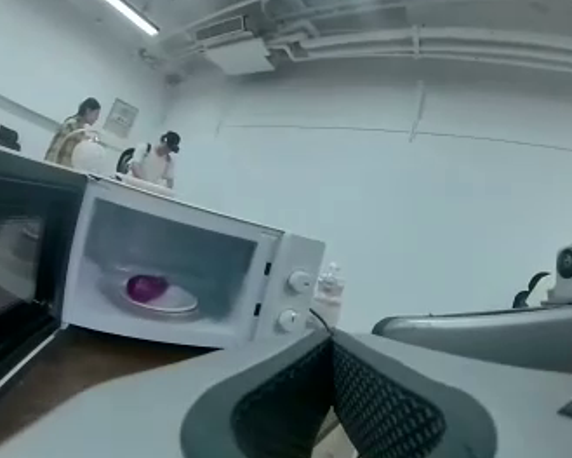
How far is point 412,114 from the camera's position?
207.3 cm

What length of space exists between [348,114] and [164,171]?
82.75 inches

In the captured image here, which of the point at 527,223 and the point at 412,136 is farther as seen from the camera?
the point at 412,136

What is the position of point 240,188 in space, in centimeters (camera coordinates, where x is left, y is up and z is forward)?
(52.3, 45.1, 300.8)

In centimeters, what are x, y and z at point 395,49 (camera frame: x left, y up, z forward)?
(-90.7, 155.4, 182.0)

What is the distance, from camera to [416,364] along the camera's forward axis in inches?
2.80

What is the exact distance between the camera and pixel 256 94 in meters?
3.21

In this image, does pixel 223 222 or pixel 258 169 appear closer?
pixel 223 222

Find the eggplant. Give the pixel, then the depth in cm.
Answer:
(143,288), 42.7 cm

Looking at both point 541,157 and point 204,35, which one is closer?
point 541,157

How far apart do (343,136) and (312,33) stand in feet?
3.77

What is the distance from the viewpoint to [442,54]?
164.6 centimetres

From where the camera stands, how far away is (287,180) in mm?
2682

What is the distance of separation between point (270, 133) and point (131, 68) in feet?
9.37

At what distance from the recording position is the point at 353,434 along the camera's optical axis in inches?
3.43

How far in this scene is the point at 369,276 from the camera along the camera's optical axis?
6.820ft

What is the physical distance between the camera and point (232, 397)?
6.6 centimetres

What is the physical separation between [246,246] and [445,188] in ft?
6.34
